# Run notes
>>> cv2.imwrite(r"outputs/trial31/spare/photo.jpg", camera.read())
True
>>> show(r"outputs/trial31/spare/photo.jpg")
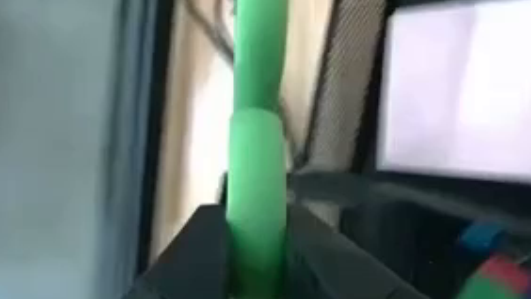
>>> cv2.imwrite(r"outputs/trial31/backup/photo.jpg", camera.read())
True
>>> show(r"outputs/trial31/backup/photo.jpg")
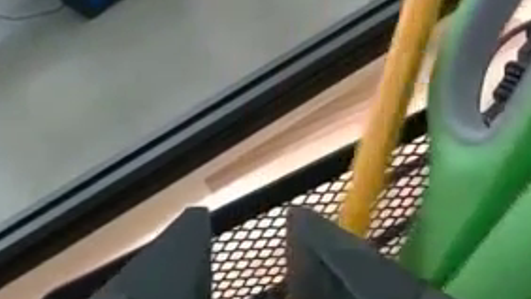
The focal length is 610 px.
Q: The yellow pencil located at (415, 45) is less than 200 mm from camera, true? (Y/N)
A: Y
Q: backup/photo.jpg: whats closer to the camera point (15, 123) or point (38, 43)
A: Point (15, 123)
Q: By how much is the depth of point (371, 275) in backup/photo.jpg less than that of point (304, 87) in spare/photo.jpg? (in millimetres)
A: 257 mm
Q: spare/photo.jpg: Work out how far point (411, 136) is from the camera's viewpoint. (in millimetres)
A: Around 289 mm
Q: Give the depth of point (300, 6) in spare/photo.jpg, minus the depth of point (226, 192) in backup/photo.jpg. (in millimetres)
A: 61 mm
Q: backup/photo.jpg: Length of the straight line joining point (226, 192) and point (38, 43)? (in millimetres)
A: Around 2436 mm
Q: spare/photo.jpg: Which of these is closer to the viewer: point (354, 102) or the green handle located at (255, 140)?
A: The green handle located at (255, 140)
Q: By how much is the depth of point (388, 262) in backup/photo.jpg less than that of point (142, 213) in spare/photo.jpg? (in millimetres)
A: 312 mm
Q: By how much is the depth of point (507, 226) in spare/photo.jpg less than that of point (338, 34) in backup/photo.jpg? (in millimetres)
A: 77 mm
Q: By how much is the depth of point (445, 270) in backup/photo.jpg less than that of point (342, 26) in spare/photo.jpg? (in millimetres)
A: 159 mm
